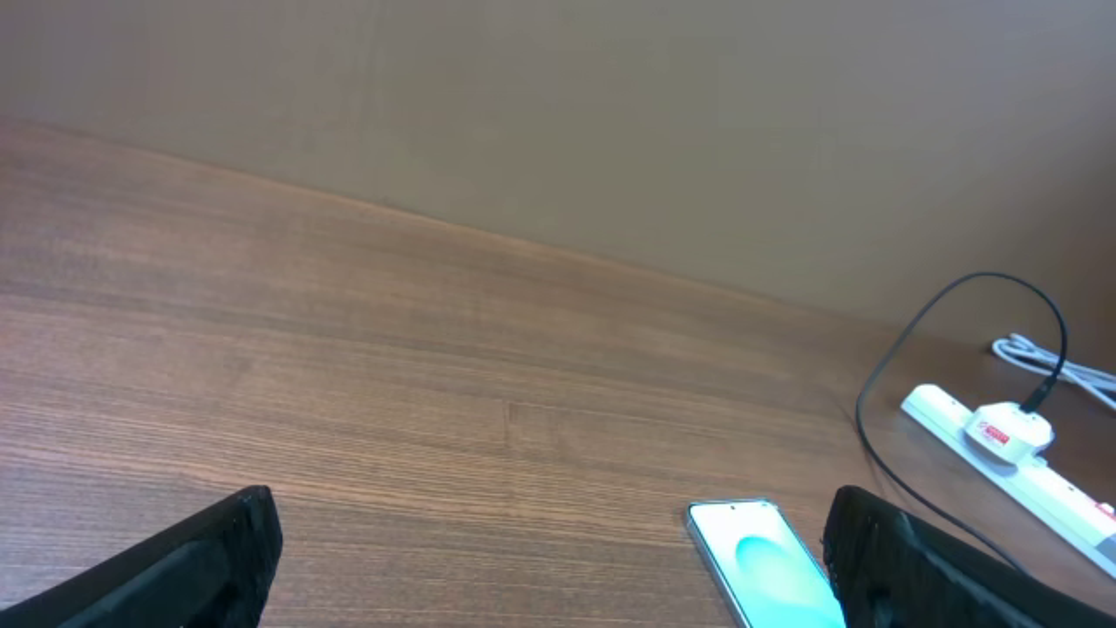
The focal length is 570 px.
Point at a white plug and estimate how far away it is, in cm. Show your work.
Pixel: (1013, 433)
Edges: (992, 453), (1023, 412)
Span in pixels = √((1023 - 992)² + (453 - 412)²) = 51 px
Actual span ≈ 4.4 cm
Depth = focal length × actual span / span in pixels = 570 × 4.4 / 51 = 49.2 cm
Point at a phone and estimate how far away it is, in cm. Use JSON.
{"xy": [773, 581], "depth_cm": 31.2}
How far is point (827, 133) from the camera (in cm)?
61.1
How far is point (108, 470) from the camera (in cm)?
25.8
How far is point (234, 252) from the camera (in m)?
0.437
